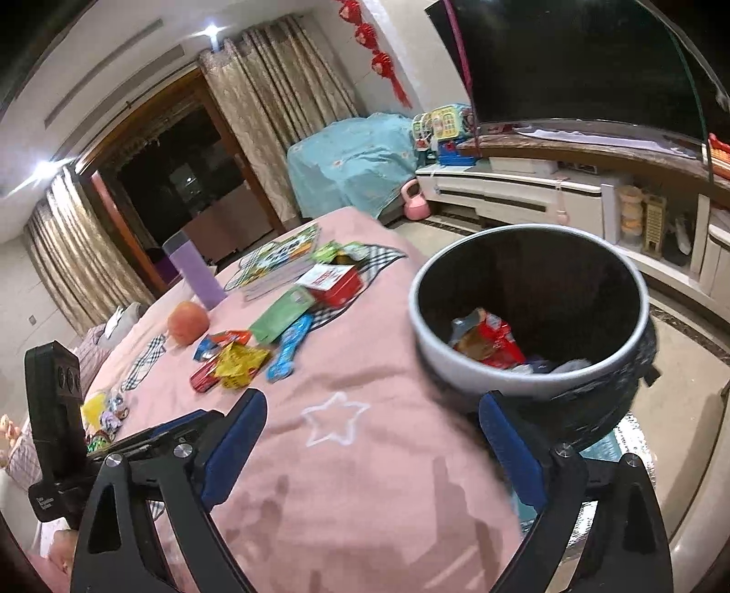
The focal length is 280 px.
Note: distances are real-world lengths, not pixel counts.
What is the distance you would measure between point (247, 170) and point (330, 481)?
8.837 feet

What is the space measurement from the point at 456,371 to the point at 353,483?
0.332ft

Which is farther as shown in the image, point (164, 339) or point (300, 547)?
point (164, 339)

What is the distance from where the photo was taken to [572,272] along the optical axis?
23.7 cm

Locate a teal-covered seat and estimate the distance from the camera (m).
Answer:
(356, 158), 1.593 m

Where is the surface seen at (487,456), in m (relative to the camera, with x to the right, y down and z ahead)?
(0.077, 0.095, 0.157)

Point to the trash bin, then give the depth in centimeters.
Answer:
(460, 361), 15.7 centimeters

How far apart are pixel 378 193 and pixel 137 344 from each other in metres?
1.766

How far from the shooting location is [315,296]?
35.4 cm

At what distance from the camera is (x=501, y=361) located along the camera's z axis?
10.24 inches

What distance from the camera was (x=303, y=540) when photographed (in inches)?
5.47

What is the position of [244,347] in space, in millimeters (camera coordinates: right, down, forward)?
(-148, 40, 306)

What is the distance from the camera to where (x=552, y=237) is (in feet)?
0.788

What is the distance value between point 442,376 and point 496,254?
0.553ft

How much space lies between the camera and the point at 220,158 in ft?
9.420

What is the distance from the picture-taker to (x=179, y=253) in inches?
19.65

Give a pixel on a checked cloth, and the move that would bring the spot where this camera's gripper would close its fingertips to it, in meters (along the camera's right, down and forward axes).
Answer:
(373, 261), offset (0.004, -0.109, 0.257)

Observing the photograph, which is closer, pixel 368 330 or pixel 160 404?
pixel 368 330

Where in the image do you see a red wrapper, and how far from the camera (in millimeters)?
(494, 339), 263 millimeters

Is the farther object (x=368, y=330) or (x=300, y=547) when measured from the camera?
(x=368, y=330)

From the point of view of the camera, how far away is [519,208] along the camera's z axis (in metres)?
1.000
